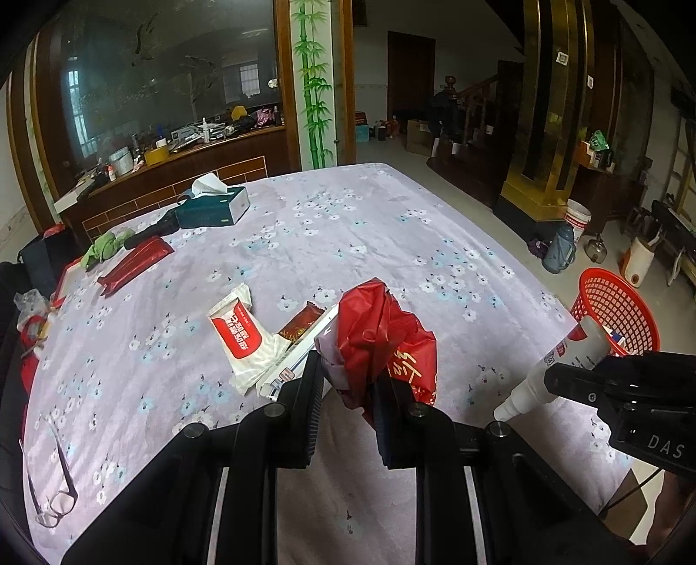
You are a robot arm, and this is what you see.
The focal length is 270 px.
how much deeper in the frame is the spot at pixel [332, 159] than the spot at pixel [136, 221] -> Approximately 66.1cm.
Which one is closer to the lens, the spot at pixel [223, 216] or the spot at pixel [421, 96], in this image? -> The spot at pixel [223, 216].
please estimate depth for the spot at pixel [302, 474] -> Approximately 18.3cm.
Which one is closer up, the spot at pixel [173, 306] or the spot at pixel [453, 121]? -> The spot at pixel [173, 306].
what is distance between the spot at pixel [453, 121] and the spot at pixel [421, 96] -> Approximately 211.1cm.
